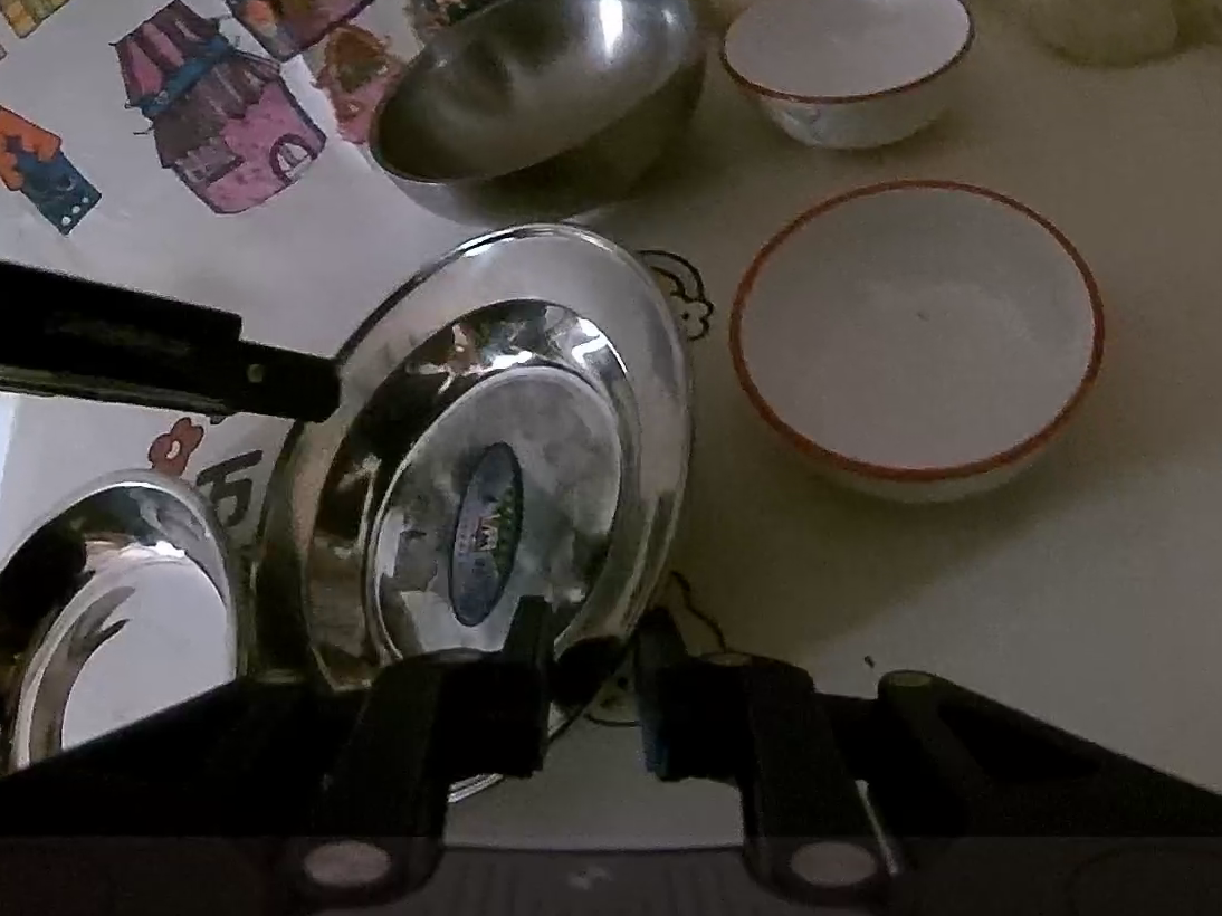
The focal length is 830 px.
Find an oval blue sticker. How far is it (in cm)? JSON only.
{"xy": [484, 543], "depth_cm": 19.1}
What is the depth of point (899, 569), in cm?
19.1
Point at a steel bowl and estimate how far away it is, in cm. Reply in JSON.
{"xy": [534, 110], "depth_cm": 30.1}
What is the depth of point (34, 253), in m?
0.375
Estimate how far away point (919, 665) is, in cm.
17.6
